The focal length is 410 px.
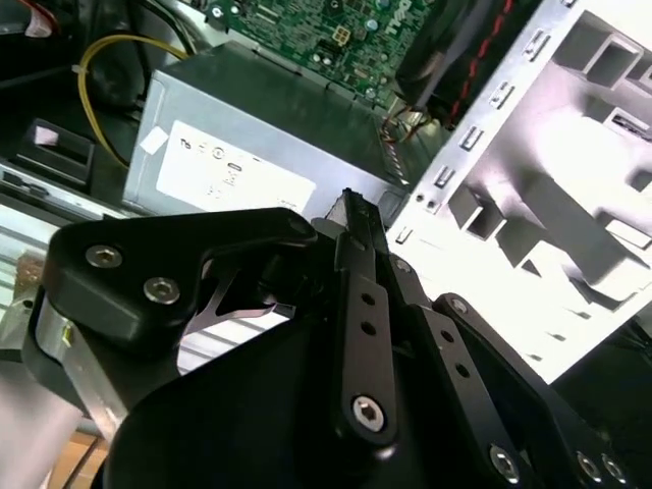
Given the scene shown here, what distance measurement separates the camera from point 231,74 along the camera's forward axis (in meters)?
0.241

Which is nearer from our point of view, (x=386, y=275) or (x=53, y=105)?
(x=386, y=275)

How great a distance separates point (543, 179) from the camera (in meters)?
0.364

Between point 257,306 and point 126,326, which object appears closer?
point 126,326

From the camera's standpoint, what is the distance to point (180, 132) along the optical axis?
206 millimetres

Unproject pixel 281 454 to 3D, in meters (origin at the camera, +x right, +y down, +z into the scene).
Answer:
(-0.007, 0.033, 0.061)

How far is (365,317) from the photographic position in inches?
3.49

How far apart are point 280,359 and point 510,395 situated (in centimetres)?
5.8

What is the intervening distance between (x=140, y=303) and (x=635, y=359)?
2045mm

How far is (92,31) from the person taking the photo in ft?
1.043

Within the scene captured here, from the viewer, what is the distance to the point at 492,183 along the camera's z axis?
0.374m

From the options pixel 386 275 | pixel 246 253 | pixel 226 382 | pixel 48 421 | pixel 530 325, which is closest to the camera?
pixel 226 382

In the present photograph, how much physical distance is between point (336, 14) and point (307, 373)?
0.294 meters

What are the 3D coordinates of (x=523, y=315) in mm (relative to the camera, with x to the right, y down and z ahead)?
(229, 86, 464)

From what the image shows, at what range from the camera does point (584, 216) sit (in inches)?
11.96

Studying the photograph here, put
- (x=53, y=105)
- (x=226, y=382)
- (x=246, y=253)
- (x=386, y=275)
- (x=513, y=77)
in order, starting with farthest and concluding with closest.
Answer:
1. (x=53, y=105)
2. (x=513, y=77)
3. (x=386, y=275)
4. (x=246, y=253)
5. (x=226, y=382)

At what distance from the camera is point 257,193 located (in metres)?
0.222

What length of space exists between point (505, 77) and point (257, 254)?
0.137m

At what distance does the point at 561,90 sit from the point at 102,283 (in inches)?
14.63

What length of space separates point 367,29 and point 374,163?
135 millimetres

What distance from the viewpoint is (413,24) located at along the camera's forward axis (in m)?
0.300

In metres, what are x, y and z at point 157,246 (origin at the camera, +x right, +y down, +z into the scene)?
(-0.036, 0.001, 0.086)

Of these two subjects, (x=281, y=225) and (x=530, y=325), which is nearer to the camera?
(x=281, y=225)
